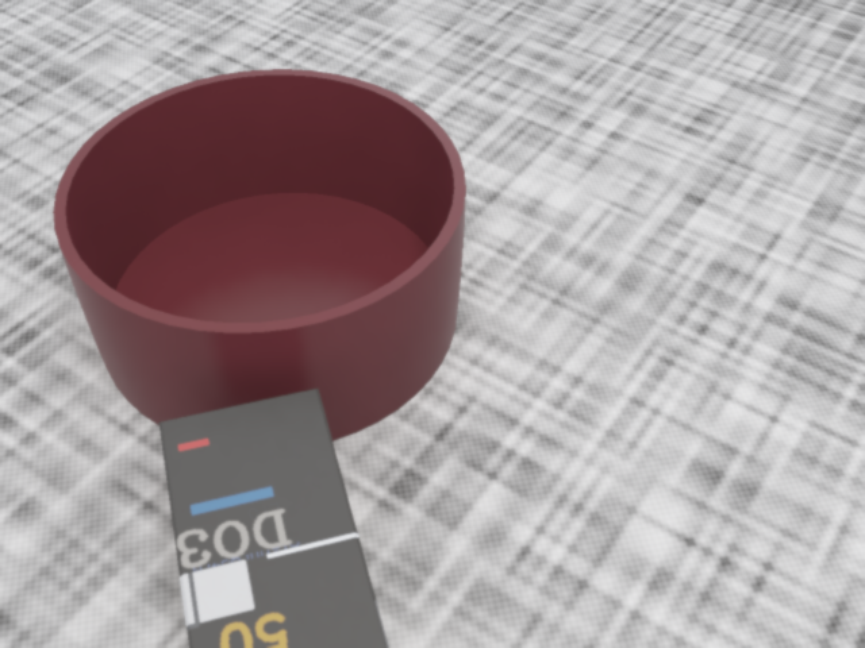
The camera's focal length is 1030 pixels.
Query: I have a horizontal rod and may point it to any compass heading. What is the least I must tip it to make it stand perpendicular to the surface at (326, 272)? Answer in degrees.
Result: about 90°
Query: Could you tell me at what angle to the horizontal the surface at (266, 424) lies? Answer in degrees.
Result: about 0°
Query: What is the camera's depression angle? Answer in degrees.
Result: about 47°
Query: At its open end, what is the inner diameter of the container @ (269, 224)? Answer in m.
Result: about 0.12 m
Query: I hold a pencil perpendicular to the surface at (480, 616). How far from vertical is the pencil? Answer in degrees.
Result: about 0°
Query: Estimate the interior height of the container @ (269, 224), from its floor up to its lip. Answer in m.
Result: about 0.05 m
